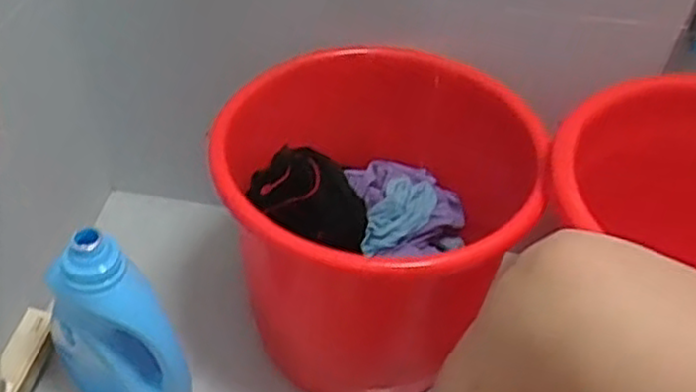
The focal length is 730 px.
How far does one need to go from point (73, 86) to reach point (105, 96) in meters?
0.045

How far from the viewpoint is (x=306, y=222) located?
84.1 centimetres

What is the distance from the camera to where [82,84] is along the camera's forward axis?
994 mm

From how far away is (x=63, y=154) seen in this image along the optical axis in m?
1.071

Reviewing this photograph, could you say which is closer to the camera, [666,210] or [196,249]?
[666,210]

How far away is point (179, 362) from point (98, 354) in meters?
0.086

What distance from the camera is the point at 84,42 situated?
945 millimetres

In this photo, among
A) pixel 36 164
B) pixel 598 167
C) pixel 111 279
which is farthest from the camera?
pixel 36 164

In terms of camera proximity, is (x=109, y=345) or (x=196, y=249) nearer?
(x=109, y=345)

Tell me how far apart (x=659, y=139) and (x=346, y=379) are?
41.2cm

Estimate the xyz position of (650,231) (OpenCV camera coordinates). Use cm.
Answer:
(32.4, 4.0, 83.7)

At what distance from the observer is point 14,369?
2.821ft

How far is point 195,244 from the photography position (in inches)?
46.93

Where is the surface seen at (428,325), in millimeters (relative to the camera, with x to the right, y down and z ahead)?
(83, 136, 778)

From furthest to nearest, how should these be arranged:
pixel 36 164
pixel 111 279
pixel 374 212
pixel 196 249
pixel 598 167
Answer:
pixel 196 249, pixel 36 164, pixel 374 212, pixel 598 167, pixel 111 279

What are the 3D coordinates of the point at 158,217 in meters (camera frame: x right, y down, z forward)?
(-0.309, 0.035, 1.161)

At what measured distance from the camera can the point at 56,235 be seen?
3.723 ft

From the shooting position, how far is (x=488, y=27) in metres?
0.925

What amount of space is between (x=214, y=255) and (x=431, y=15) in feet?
1.813

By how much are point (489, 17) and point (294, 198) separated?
12.53 inches

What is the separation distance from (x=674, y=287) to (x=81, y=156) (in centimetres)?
88.4

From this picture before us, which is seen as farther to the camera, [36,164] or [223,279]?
[223,279]

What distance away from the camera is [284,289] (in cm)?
79.0
